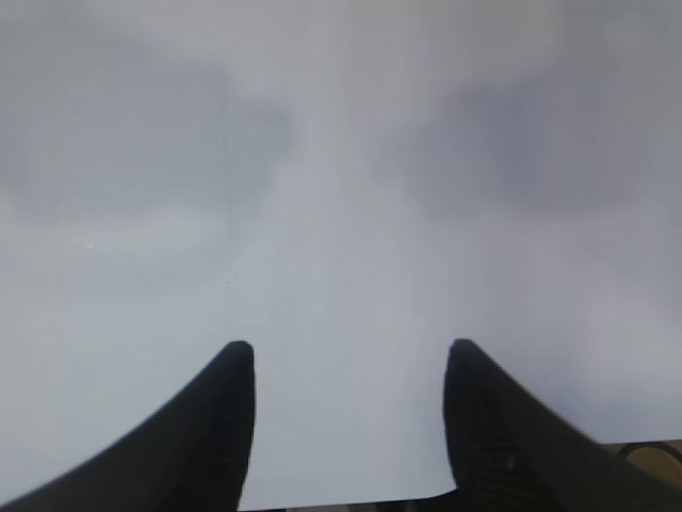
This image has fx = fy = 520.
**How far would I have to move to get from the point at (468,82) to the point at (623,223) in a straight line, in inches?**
4.1

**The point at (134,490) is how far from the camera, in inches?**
2.6

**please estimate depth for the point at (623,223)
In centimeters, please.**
25.9

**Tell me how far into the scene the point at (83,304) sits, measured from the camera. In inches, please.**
9.0

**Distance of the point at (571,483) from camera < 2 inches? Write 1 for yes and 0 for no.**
0

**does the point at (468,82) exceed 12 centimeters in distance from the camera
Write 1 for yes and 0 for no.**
1

